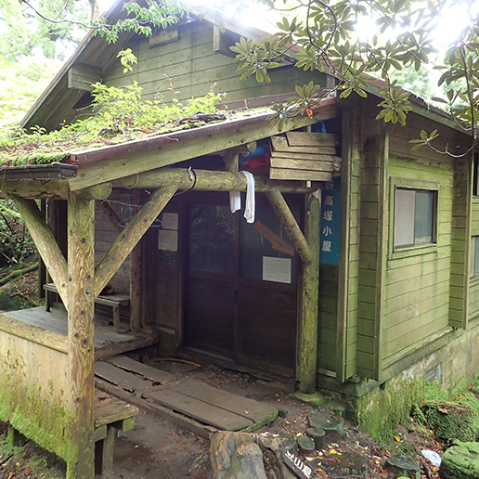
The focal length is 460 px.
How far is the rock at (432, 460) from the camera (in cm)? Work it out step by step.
Edge pixels: (421, 449), (440, 466)
Actual span ~ 29.3 cm
Span in pixels = sqrt((440 - 421)**2 + (466 - 449)**2) = 25 px
Depth = focal length * actual span / span in pixels = 460 * 29.3 / 25 = 539.1 cm
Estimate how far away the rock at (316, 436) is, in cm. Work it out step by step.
Edge pixels: (316, 427), (316, 449)
Actual span ~ 21.4 cm
Span in pixels = 449 - 427 = 22 px
Depth = focal length * actual span / span in pixels = 460 * 21.4 / 22 = 447.5 cm
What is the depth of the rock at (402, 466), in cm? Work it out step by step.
Edge pixels: (385, 463), (420, 470)
Actual span ~ 36.3 cm
Span in pixels = sqrt((420 - 385)**2 + (470 - 463)**2) = 36 px
Depth = focal length * actual span / span in pixels = 460 * 36.3 / 36 = 463.8 cm
